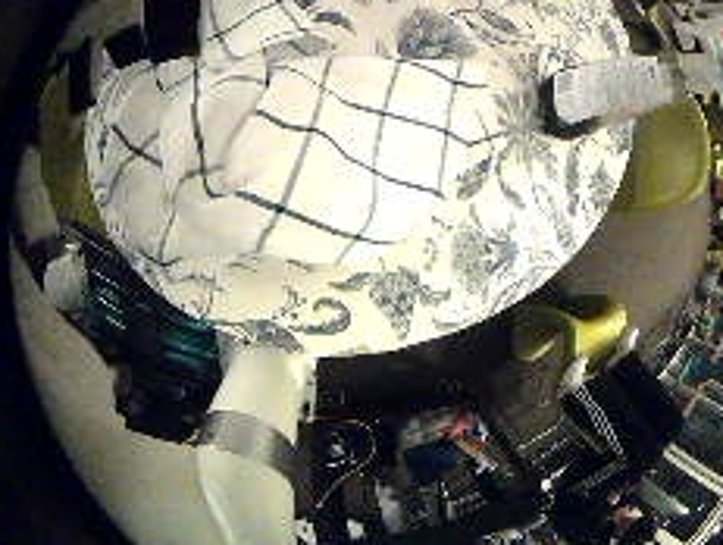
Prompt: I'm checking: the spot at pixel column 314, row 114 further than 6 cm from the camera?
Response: Yes

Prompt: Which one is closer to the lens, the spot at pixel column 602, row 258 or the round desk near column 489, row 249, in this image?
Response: The round desk near column 489, row 249

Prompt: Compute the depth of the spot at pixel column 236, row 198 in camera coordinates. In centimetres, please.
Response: 12.4 cm

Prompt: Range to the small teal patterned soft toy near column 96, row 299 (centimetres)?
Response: I can't find the small teal patterned soft toy in this picture.

